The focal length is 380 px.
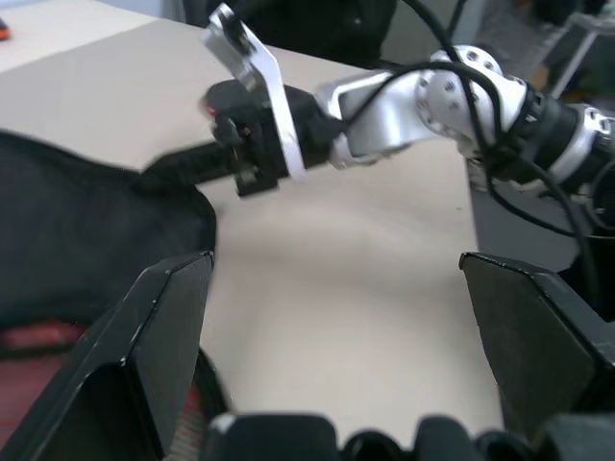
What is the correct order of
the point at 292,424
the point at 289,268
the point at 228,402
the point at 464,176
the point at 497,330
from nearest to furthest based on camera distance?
the point at 292,424
the point at 497,330
the point at 228,402
the point at 289,268
the point at 464,176

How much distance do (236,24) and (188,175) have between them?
10.2 cm

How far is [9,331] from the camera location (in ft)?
0.738

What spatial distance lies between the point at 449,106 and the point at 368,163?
6.6 cm

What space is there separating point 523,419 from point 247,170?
8.30 inches

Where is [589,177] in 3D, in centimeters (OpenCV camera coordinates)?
(18.8, -3.7, 24.9)

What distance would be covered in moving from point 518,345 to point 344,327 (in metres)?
0.194

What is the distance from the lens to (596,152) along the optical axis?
0.243 metres

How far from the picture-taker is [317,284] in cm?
29.0

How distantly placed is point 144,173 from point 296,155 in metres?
0.120

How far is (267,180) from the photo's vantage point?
0.257 meters

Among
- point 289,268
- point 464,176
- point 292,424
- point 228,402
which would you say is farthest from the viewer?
point 464,176

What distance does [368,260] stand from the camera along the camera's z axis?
0.317 meters

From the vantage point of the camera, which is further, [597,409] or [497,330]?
[497,330]

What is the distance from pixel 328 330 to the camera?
10.32 inches

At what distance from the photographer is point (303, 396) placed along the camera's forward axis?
225 mm

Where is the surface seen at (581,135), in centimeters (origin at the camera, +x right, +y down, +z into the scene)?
(17.6, -6.2, 24.0)

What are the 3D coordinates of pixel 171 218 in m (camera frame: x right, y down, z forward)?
(-0.109, -0.012, 0.305)

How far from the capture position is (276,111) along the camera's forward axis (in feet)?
0.750

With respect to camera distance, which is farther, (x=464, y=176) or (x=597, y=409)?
(x=464, y=176)

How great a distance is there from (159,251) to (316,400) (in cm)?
15.7

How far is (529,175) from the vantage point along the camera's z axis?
0.821ft

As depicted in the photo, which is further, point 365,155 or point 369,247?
point 369,247
